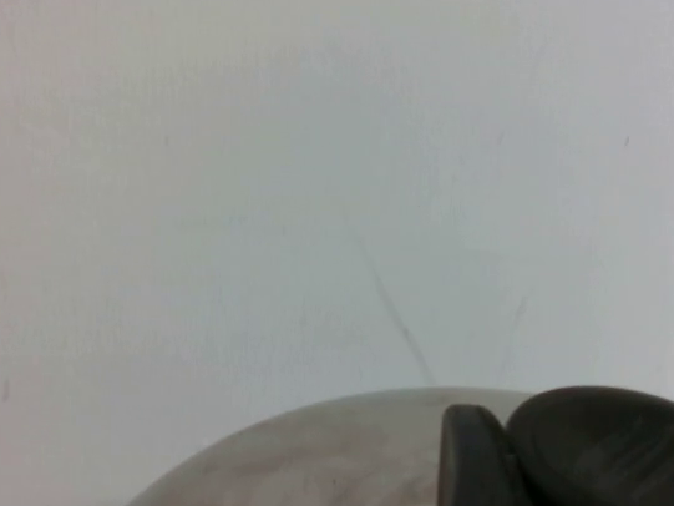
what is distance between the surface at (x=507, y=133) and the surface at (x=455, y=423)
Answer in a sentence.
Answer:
The Euclidean distance from the surface at (x=507, y=133) to the surface at (x=455, y=423) measures 265 mm.
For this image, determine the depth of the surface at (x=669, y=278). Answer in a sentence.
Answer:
In camera coordinates, the surface at (x=669, y=278) has a depth of 435 mm.
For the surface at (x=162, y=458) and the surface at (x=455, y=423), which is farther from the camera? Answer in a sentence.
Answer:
Ranking the surface at (x=162, y=458) and the surface at (x=455, y=423) by depth, the farther comes out as the surface at (x=162, y=458).
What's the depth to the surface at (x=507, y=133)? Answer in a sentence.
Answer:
The z-distance from the camera to the surface at (x=507, y=133) is 350 mm.
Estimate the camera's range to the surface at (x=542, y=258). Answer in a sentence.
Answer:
The distance between the lens and the surface at (x=542, y=258) is 383 mm.
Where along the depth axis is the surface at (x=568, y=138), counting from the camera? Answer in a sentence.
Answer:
In this image, the depth of the surface at (x=568, y=138) is roughly 367 mm.
